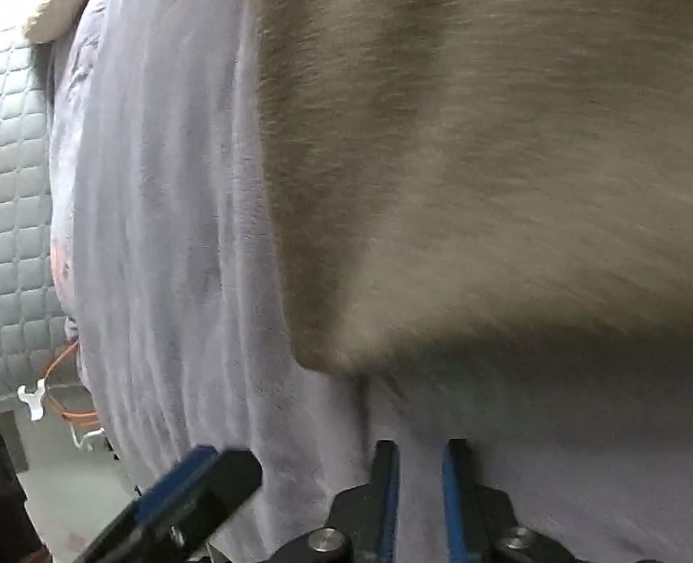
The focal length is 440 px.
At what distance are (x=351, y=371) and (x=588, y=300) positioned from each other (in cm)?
8.0

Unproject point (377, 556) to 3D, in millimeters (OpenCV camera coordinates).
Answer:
(4, 52, 72)

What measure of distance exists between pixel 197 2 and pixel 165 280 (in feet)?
0.563

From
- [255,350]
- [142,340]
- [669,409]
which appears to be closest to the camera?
[669,409]

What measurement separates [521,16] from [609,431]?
0.097 m

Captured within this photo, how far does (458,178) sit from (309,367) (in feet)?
0.262

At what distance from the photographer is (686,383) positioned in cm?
6.5

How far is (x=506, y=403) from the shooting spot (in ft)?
0.327

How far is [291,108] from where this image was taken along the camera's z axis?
5.39 inches

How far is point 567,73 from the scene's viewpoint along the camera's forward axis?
7.8 cm

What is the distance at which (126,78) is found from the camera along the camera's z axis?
32.8 centimetres

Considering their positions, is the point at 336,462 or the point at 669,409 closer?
the point at 669,409

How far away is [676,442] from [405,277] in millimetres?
76

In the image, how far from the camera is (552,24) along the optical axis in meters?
0.078

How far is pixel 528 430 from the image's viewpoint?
94 millimetres

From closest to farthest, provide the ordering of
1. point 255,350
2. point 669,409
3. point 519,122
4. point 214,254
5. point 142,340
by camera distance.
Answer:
point 669,409, point 519,122, point 255,350, point 214,254, point 142,340

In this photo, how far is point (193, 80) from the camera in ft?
0.713

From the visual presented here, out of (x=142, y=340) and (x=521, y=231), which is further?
(x=142, y=340)

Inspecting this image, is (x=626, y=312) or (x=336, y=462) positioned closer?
(x=626, y=312)

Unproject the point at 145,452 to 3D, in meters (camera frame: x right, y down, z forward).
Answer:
(-0.194, 0.149, 0.358)

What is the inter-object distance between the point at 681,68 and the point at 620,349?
6.1 cm

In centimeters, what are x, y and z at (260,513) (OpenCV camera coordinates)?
(-4.4, 10.6, 18.4)

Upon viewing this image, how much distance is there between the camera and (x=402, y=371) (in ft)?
0.414
